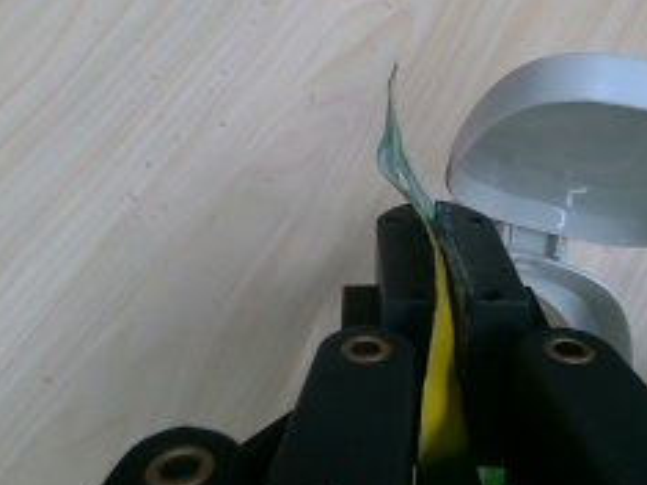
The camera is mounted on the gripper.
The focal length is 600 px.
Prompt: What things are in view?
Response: Black gripper, yellow and teal strip, white lidded container, wooden surface

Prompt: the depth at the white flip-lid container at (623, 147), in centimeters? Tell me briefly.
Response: The camera is 14.1 cm from the white flip-lid container at (623, 147).

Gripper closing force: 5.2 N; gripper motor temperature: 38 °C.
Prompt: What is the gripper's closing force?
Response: 5.2 N

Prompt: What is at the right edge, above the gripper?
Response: A white container with a raised lid

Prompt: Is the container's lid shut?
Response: No, the lid is open.

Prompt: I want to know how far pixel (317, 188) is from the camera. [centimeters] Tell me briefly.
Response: Its depth is about 28.8 cm.

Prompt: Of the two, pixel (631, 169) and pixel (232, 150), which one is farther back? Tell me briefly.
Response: Probably pixel (232, 150).

